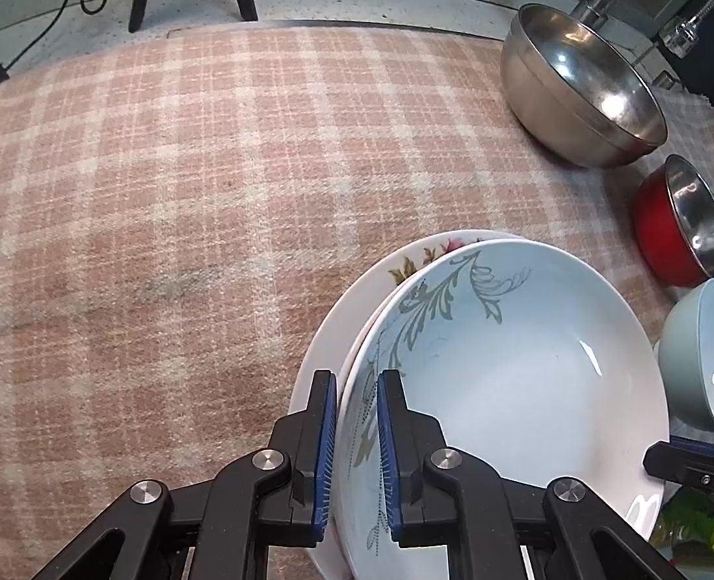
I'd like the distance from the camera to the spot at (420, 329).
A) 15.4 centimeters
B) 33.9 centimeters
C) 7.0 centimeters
A)
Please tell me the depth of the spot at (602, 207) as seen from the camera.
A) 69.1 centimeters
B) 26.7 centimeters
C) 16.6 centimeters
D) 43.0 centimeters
B)
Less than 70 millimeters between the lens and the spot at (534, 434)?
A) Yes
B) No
B)
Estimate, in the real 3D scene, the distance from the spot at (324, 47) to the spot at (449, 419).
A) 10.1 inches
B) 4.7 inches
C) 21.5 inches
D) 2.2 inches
A)
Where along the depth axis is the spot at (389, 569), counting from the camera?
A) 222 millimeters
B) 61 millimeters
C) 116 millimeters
C)
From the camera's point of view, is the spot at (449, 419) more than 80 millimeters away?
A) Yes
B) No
A)
